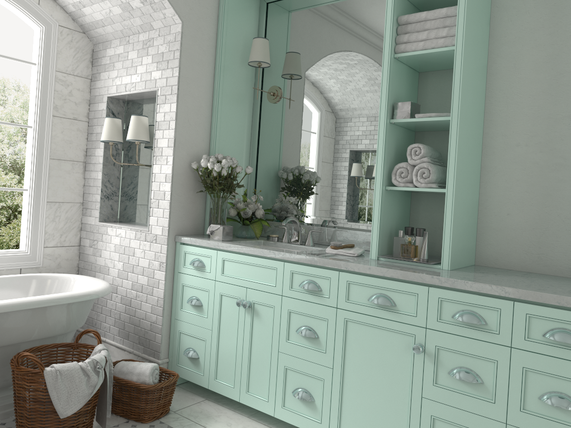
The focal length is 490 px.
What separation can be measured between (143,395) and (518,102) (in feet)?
9.58

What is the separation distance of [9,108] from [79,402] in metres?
7.57

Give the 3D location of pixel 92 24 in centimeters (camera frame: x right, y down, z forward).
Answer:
(-164, -144, 421)

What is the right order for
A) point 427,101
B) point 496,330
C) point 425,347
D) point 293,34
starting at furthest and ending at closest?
point 293,34
point 427,101
point 425,347
point 496,330

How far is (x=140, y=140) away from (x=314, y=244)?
156cm

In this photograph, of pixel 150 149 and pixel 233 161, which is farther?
pixel 150 149

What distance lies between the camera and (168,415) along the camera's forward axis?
3.25 m

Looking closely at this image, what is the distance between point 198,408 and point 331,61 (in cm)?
270

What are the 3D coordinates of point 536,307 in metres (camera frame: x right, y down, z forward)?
(1.12, 0.51, 2.21)

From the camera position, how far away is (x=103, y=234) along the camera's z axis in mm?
4213

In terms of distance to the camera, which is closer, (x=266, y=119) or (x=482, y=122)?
(x=482, y=122)

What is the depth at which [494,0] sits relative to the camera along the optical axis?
308 centimetres

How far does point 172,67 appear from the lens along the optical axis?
3741 mm

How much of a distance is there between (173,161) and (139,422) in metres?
1.78

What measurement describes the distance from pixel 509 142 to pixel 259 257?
67.7 inches

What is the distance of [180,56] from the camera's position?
370 cm

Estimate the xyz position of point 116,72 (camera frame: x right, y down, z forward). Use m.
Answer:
(-1.44, -1.03, 4.20)

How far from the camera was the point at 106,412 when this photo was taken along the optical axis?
9.43ft

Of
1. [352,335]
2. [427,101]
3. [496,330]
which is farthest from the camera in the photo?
[427,101]

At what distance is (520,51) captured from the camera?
298 centimetres

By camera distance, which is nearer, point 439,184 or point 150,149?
point 439,184

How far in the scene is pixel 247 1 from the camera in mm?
4161

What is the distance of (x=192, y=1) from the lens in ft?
12.4
